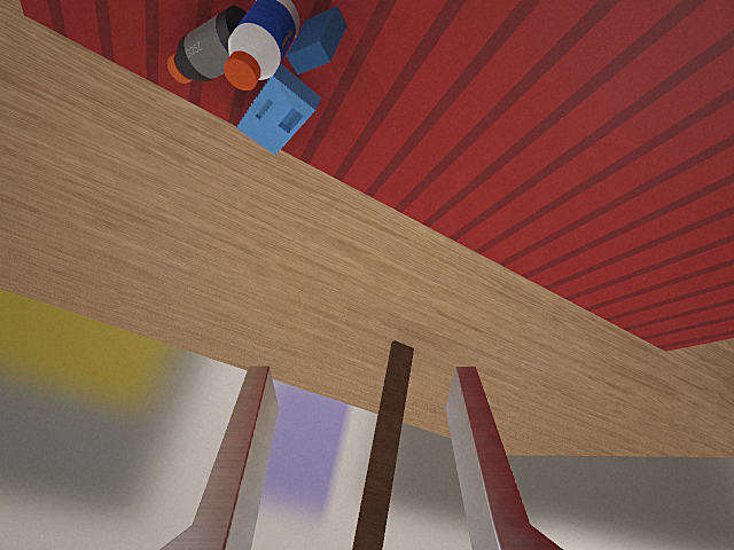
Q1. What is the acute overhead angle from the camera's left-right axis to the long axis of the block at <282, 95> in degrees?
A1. 50

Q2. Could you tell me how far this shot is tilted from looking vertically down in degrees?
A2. 60

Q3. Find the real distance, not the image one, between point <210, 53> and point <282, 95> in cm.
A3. 8

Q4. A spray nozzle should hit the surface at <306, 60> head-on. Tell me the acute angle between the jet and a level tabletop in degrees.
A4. 90

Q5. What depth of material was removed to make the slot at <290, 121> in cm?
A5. 1

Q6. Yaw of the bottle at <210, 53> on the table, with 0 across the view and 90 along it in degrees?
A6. 29

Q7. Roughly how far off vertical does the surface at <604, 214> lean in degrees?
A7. 90

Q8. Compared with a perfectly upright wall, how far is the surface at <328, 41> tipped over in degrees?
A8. 0

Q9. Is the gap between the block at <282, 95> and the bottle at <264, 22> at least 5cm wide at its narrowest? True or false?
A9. False.

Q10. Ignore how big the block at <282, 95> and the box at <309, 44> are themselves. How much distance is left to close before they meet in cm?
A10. 5

